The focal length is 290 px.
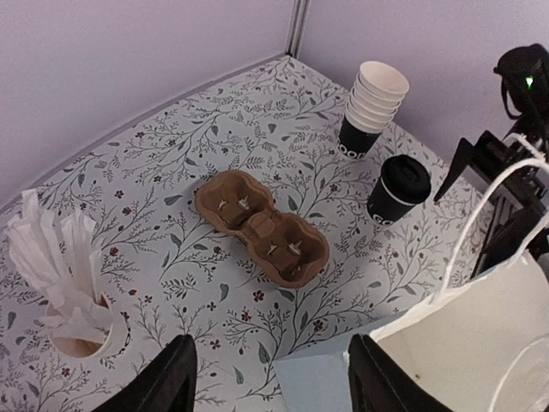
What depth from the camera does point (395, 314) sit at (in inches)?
15.87

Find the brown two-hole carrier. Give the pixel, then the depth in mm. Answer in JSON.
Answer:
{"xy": [262, 225], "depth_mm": 417}

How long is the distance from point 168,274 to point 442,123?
69.7cm

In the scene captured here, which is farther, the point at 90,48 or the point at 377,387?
the point at 90,48

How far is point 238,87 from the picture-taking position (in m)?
0.663

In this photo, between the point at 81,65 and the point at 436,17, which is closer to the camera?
the point at 81,65

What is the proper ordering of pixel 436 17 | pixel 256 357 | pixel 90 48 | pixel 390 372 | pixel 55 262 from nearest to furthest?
pixel 390 372 → pixel 55 262 → pixel 256 357 → pixel 90 48 → pixel 436 17

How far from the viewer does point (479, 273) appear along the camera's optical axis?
47.0cm

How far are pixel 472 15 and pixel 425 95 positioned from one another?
9.50 inches

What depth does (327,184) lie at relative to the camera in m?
0.534

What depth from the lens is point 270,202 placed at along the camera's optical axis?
1.447 feet

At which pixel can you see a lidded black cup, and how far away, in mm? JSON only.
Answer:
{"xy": [399, 189], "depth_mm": 405}

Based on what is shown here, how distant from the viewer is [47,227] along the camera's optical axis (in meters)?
0.189

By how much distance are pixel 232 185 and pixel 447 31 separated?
573 mm

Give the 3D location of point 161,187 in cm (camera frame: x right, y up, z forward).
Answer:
(-19.0, 2.4, 48.0)

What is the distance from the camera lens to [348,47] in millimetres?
701

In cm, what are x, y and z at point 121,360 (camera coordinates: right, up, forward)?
(-20.4, -21.6, 32.1)

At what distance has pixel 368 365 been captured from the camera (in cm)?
7.6

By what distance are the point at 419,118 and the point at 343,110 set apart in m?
0.215
